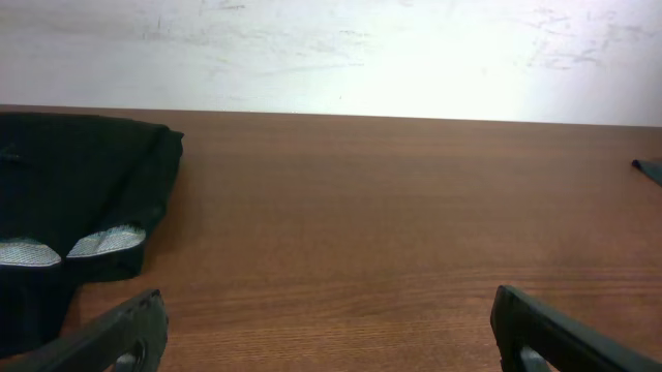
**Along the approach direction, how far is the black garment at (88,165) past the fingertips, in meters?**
0.222m

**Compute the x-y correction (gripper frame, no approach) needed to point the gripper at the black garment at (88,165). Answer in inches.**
left: 9.1in / down: 1.9in

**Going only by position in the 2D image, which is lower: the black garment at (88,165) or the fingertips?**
the fingertips

